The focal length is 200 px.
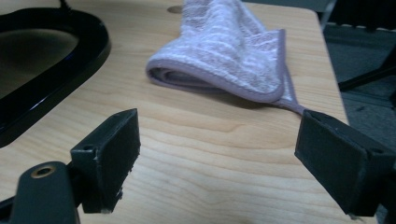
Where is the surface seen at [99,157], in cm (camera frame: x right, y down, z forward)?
(-3.0, 1.4, 6.1)

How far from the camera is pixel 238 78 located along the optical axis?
6.96 inches

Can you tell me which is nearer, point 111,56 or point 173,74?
point 173,74

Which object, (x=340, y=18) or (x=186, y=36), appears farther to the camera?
(x=340, y=18)

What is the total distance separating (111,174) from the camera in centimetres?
6.9

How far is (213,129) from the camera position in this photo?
178 mm

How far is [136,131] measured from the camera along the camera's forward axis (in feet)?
0.303

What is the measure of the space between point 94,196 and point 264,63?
18.4 centimetres

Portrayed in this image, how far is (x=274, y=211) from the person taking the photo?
5.11 inches

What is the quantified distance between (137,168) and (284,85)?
15.4 centimetres

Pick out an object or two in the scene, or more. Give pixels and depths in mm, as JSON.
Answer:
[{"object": "folded cloth", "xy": [229, 51], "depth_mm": 183}]

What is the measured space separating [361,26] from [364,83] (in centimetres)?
102.8

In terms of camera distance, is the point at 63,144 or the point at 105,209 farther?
the point at 63,144

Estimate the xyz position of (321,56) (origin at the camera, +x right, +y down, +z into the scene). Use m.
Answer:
(0.164, -0.074, 0.268)

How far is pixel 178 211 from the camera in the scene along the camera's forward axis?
13.0cm

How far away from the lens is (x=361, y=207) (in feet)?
0.211

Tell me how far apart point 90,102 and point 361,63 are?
175.4 cm

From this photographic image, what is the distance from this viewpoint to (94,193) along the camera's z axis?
0.064 meters
